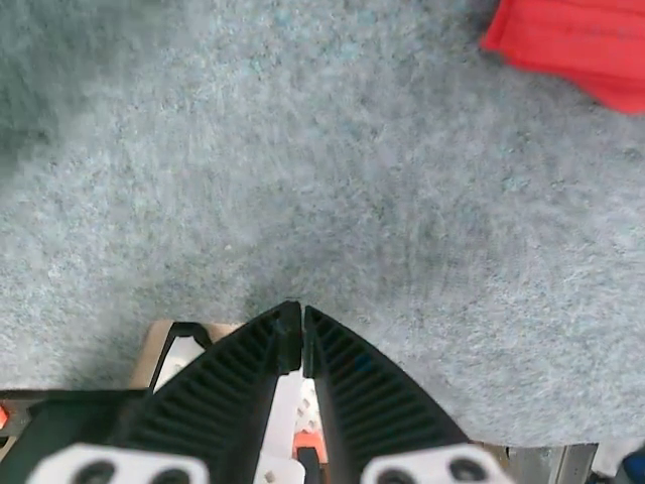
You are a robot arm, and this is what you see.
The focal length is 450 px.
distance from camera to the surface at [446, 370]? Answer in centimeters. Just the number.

23.7

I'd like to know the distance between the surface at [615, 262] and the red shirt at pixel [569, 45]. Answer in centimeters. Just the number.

10.8

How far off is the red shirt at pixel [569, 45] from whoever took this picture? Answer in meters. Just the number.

0.135

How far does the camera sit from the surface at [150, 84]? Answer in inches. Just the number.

6.8

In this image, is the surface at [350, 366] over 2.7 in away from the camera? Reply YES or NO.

YES

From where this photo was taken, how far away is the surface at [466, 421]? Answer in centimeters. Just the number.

25.5

